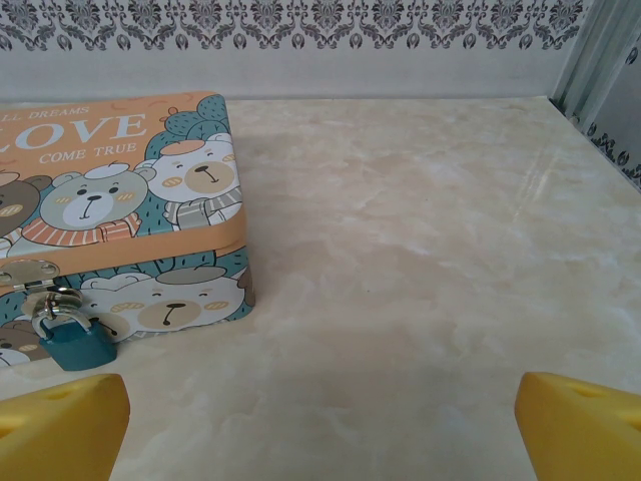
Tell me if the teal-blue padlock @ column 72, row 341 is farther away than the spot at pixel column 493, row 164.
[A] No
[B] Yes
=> A
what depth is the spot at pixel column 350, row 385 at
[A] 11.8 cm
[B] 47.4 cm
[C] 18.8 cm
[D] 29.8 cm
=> C
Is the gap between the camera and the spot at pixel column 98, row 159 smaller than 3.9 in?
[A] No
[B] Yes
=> A
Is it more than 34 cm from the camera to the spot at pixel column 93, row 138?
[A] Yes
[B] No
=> B
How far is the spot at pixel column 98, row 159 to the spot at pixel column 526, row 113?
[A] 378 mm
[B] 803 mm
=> A
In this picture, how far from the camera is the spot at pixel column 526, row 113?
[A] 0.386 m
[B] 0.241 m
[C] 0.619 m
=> A
